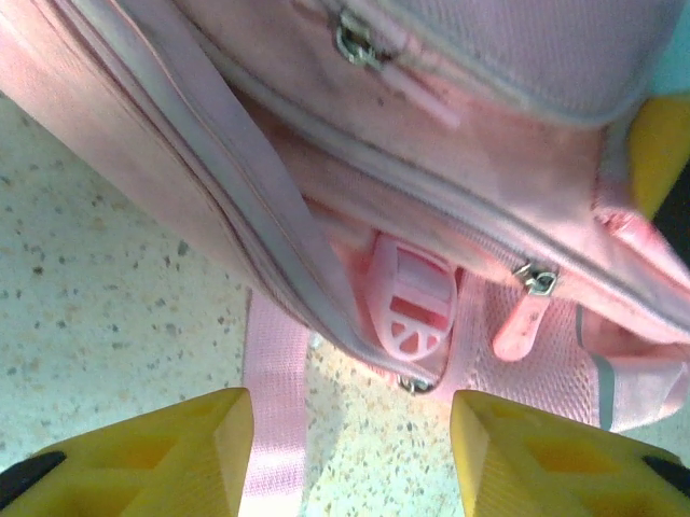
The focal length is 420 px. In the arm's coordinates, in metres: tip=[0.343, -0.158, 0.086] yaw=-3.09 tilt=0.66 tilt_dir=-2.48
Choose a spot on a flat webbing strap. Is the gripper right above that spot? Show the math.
Flat webbing strap: at (275, 409)
Going straight down, the gripper lands at: (244, 331)
Gap right in the image ≈ 0.011 m
Gap up in the image ≈ -0.034 m
Image right, in the arm's axes = (cos(yaw), sin(yaw)) = (cos(-3.09), sin(-3.09)) = (-0.999, -0.052)
Image up, in the arm's axes = (-sin(yaw), cos(yaw)) = (0.052, -0.999)
Move = gap right × image right + gap up × image up = 0.011 × (-0.999, -0.052) + (-0.034) × (0.052, -0.999) = (-0.013, 0.033) m
Goal = tip + move = (0.343, -0.158) + (-0.013, 0.033) = (0.330, -0.125) m
Length of the move = √((-0.013)² + 0.033²) = 0.035 m
Lined up (within 0.02 m)? 0.035 ≥ 0.02, so no
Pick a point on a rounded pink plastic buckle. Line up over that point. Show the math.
Rounded pink plastic buckle: at (412, 307)
Going straight down, the gripper lands at: (244, 331)
Gap right in the image ≈ 0.039 m
Gap up in the image ≈ 0.014 m
Image right, in the arm's axes = (cos(yaw), sin(yaw)) = (cos(-3.09), sin(-3.09)) = (-0.999, -0.052)
Image up, in the arm's axes = (-sin(yaw), cos(yaw)) = (0.052, -0.999)
Move = gap right × image right + gap up × image up = 0.039 × (-0.999, -0.052) + 0.014 × (0.052, -0.999) = (-0.038, -0.016) m
Goal = tip + move = (0.343, -0.158) + (-0.038, -0.016) = (0.305, -0.174) m
Length of the move = √((-0.038)² + (-0.016)²) = 0.041 m
Lined up before moving (within 0.02 m)? 0.041 ≥ 0.02, so no
